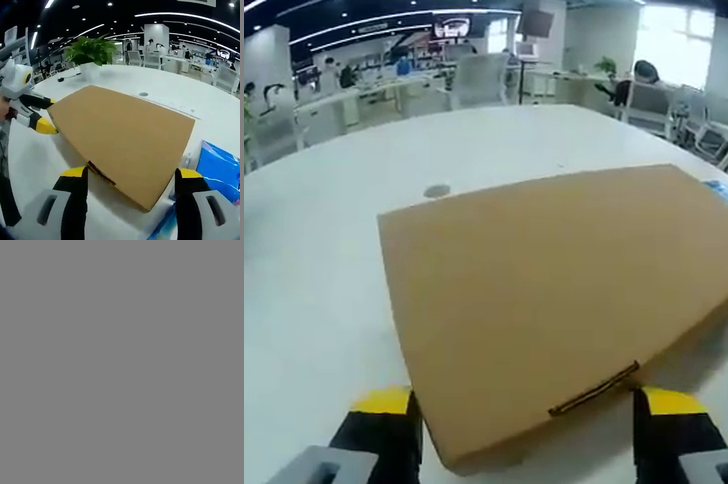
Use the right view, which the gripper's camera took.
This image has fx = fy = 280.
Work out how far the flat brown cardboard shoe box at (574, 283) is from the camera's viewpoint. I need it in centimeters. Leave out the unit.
12.6
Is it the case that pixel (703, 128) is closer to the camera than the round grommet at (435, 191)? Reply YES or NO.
NO
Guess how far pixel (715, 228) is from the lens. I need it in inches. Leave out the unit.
6.3
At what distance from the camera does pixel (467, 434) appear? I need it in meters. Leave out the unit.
0.077
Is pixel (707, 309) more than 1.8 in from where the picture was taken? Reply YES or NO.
YES
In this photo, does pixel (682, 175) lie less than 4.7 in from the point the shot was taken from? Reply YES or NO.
NO
